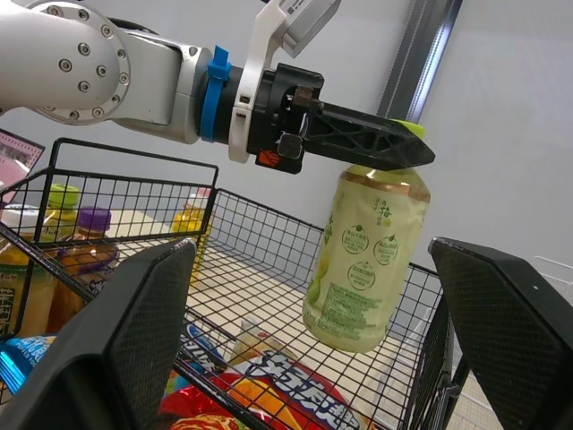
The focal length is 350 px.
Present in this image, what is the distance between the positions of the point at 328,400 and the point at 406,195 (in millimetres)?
165

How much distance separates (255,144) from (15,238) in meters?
0.139

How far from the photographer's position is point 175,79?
21.9 centimetres

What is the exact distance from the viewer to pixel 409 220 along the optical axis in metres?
0.212

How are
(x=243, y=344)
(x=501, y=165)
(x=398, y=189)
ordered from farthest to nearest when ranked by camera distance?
(x=501, y=165) > (x=243, y=344) > (x=398, y=189)

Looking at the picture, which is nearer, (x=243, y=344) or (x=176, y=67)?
(x=176, y=67)

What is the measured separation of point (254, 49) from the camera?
0.691 feet

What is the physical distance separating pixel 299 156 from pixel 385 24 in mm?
671

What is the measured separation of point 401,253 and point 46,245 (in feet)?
0.962

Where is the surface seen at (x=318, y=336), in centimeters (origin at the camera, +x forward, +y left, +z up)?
(24.4, -2.0, -8.3)

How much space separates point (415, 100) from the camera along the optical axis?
718mm

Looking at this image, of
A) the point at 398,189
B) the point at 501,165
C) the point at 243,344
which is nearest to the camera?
the point at 398,189

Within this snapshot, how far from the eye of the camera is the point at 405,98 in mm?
725

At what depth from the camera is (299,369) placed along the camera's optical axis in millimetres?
290

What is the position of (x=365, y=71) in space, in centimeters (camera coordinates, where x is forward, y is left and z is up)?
(75.9, -16.5, 31.7)

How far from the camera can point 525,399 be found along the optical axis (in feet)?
0.215

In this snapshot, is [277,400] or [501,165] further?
[501,165]

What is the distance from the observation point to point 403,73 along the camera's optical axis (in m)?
0.724

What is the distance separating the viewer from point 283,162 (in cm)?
22.7

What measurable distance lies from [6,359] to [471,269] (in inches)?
11.33

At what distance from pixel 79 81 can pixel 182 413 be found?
8.22 inches

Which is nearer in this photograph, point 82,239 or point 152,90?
point 152,90

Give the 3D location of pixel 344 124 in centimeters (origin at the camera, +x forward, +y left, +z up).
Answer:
(20.4, -3.2, 5.4)
